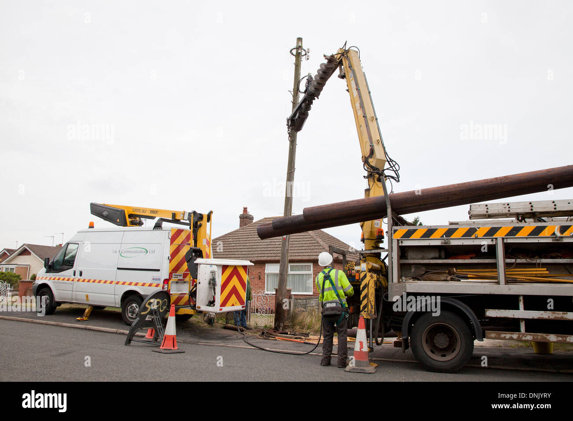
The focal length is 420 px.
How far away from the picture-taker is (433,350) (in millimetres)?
6375

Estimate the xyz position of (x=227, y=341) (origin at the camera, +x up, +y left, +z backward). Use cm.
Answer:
(-290, 131, -934)

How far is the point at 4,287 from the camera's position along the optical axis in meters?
20.0

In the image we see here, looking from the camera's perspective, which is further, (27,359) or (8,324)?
(8,324)

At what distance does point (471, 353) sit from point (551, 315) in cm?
118

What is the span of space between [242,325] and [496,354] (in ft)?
20.3

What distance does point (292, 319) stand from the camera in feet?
37.5

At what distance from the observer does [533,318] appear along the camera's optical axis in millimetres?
5867

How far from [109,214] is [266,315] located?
6.43m

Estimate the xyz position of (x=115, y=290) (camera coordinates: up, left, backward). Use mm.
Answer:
(-2016, 4304, -10680)

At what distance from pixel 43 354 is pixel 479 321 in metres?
6.83

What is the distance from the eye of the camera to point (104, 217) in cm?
1179

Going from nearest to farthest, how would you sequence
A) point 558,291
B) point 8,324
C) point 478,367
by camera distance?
point 558,291 < point 478,367 < point 8,324

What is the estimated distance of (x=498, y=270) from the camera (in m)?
6.09

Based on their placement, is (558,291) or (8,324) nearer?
(558,291)

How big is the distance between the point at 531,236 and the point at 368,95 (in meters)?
4.28

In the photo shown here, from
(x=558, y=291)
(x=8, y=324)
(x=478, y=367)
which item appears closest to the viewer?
(x=558, y=291)

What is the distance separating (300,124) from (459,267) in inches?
256

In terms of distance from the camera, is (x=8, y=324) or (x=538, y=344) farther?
(x=8, y=324)

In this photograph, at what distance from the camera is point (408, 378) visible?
226 inches

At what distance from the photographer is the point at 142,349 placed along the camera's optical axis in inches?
296

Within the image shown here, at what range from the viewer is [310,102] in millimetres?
11164

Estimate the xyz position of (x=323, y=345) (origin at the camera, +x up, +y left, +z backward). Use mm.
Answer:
(-2165, -597, -6793)
